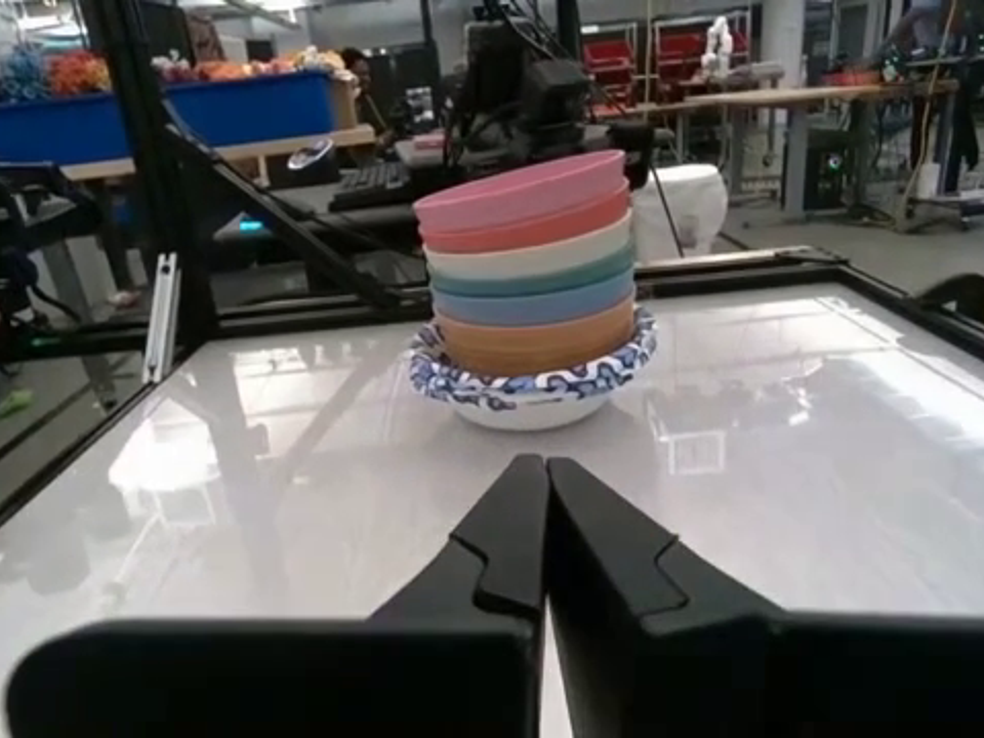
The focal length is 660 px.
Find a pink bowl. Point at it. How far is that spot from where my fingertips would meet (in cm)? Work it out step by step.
Where the fingertips would meet: pixel (542, 486), depth: about 10.9 cm
Pink bowl: pixel (519, 195), depth: about 43.8 cm
Ahead = object depth - fingertip depth = 43.8 - 10.9 = 32.9 cm
Right of the fingertips: about 1.7 cm
Down from the fingertips: about -13.6 cm
Total distance = sqrt(ahead^2 + right^2 + down^2) = sqrt(32.9^2 + 1.7^2 + (-13.6)^2) = 35.6 cm
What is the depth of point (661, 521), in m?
0.394
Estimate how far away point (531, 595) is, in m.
0.062
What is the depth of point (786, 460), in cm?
44.5
